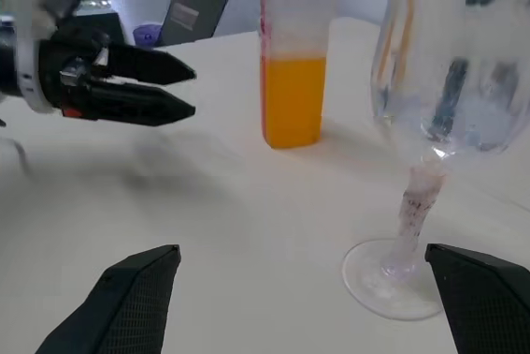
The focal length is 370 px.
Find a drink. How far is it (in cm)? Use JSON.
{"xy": [293, 82], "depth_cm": 32.8}
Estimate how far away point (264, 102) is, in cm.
34.5
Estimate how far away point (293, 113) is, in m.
0.346
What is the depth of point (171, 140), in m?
0.374
